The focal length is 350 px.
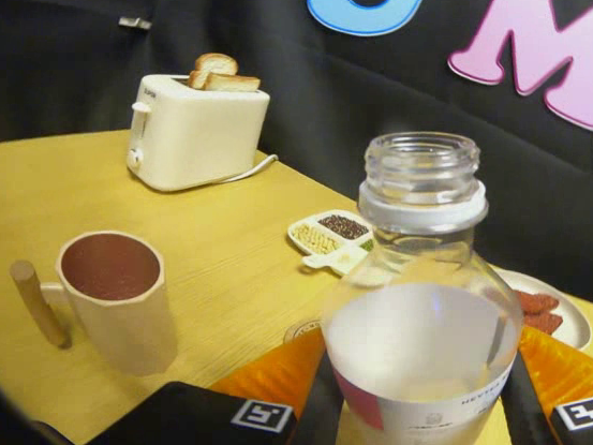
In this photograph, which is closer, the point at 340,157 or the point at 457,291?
the point at 457,291

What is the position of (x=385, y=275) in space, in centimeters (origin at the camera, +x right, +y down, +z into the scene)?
(2.5, 1.8, 9.8)

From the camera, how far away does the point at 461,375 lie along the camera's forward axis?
8.4 cm

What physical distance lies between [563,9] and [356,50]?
0.445 meters

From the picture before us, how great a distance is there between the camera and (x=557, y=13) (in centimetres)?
40.9

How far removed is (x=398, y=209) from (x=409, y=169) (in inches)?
0.46

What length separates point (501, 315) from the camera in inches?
3.38

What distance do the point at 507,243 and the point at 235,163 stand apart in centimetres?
55.1

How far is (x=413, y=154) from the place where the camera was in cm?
8.1

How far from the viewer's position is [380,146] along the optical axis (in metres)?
0.087

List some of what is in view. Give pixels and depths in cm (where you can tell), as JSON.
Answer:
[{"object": "open bottle", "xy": [424, 293], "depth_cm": 9.0}, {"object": "cup", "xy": [118, 298]}, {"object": "toaster", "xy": [194, 131], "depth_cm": 47.4}]

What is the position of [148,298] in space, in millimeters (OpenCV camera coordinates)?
(-94, 53, 196)

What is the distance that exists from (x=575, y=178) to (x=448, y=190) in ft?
2.107

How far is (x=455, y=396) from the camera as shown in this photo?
0.085m

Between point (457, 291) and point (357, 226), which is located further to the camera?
point (357, 226)

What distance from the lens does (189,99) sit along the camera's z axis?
436 mm

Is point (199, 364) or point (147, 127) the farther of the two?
point (147, 127)

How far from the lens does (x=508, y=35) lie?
0.479 meters
